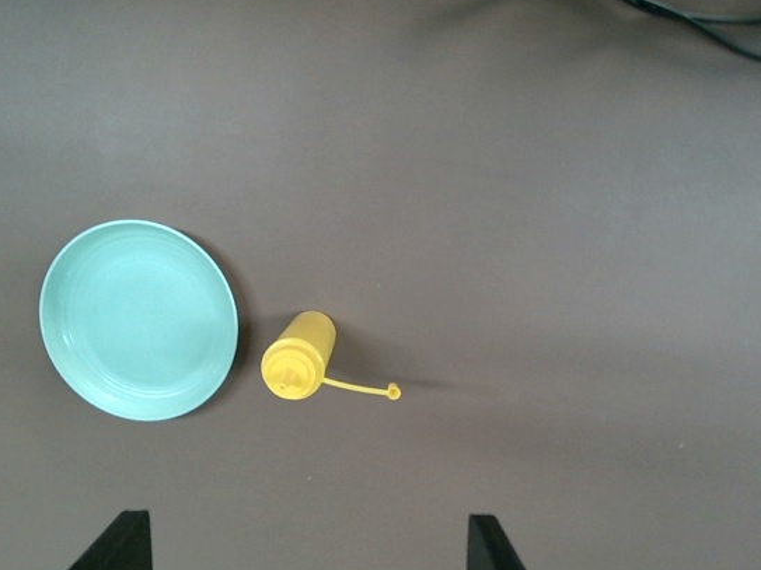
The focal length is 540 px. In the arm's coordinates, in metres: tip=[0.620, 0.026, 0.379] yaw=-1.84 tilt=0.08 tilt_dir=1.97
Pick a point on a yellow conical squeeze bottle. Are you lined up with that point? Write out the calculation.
Yellow conical squeeze bottle: at (295, 362)
Going straight down, the gripper lands at: (360, 324)
Offset right in the picture ≈ -0.042 m
Offset up in the picture ≈ -0.002 m
Picture right, in the arm's axes = (cos(yaw), sin(yaw)) = (cos(-1.84), sin(-1.84)) = (-0.266, -0.964)
Picture up, in the arm's axes = (-sin(yaw), cos(yaw)) = (0.964, -0.266)
Move = offset right · picture right + offset up · picture up = -0.042 · (-0.266, -0.964) + (-0.002) · (0.964, -0.266) = (0.009, 0.041) m
Target = tip + move = (0.620, 0.026) + (0.009, 0.041) = (0.629, 0.067) m
Length of the move = √(0.009² + 0.041²) = 0.042 m
Lined up (within 0.02 m)? 0.042 ≥ 0.02, so no
